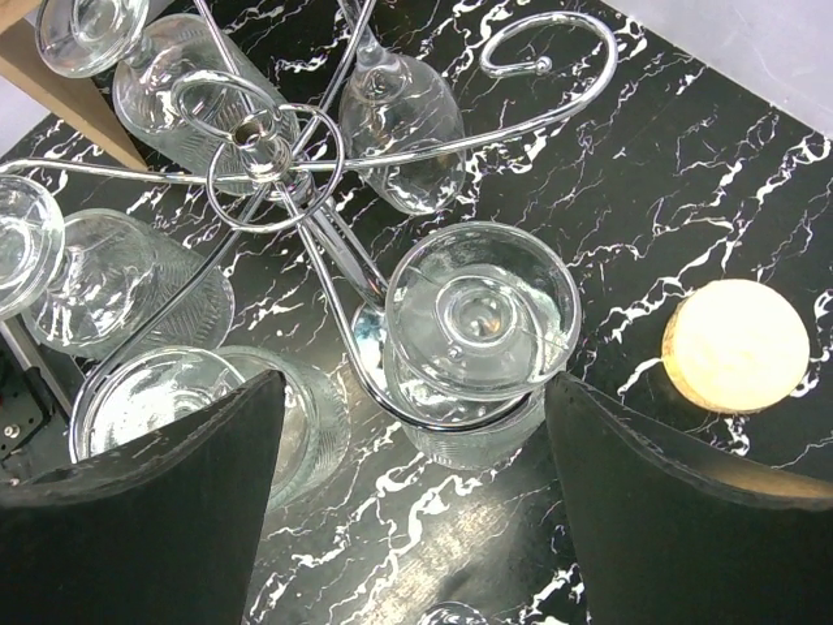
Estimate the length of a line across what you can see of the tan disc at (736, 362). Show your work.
True span: about 10.8 cm
Endpoints: (736, 280), (736, 412)
Span in pixels = 412 - 280 = 132 px
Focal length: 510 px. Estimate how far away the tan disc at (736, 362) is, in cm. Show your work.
Depth = focal length * true span / span in pixels = 510 * 10.8 / 132 = 41.7 cm
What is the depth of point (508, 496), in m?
0.45
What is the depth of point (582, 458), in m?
0.12
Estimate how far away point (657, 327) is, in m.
0.46
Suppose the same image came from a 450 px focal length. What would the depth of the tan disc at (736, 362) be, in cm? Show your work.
Depth = focal length * true span / span in pixels = 450 * 10.8 / 132 = 36.8 cm
